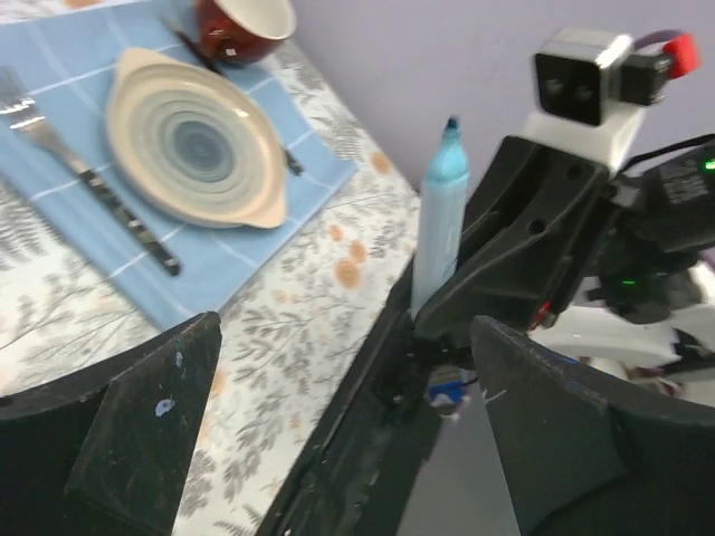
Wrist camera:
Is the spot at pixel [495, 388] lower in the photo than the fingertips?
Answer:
yes
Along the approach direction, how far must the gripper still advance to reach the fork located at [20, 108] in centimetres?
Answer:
25.2 cm
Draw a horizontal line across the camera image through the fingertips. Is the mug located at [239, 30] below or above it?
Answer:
above
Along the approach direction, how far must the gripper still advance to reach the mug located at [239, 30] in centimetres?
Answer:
41.1 cm
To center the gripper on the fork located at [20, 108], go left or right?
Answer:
left
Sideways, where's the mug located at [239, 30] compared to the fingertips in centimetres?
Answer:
left by 11.8 cm
